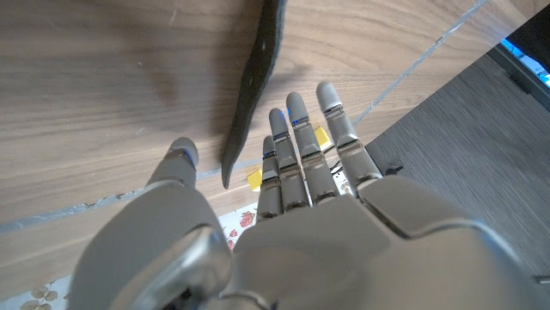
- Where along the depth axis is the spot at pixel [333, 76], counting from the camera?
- Looks like 0.199 meters.
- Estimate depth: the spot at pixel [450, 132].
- Approximately 1.463 meters.
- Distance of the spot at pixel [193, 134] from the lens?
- The depth is 0.176 meters.
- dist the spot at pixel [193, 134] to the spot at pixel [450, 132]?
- They're about 1.945 meters apart.
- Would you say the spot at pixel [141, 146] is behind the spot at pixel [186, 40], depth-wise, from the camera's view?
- Yes
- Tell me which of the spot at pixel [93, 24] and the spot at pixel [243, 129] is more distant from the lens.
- I'd go with the spot at pixel [243, 129].
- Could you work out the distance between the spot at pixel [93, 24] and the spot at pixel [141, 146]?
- Looks like 0.093 meters.
